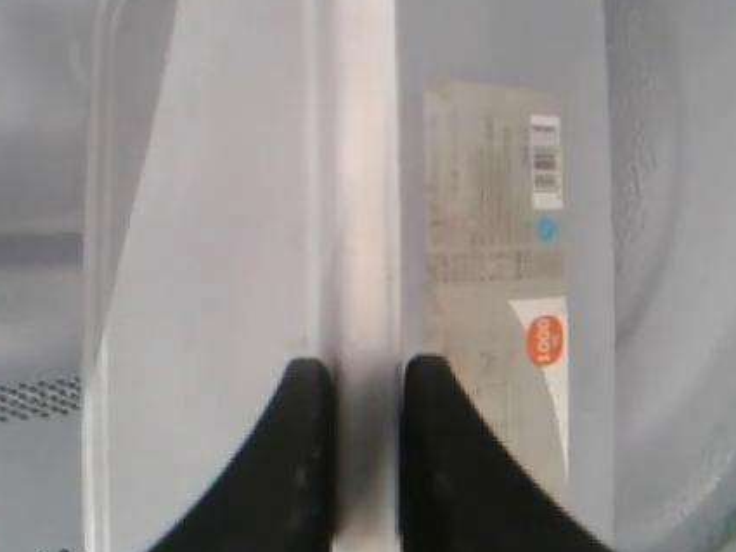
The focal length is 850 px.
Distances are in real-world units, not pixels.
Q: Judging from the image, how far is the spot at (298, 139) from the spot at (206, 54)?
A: roughly 4.4 cm
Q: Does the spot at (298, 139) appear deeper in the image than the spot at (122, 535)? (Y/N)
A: N.
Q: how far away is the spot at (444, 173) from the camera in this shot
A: Its depth is about 13.2 cm.
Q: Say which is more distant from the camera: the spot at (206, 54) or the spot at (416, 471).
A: The spot at (206, 54), it's more distant.
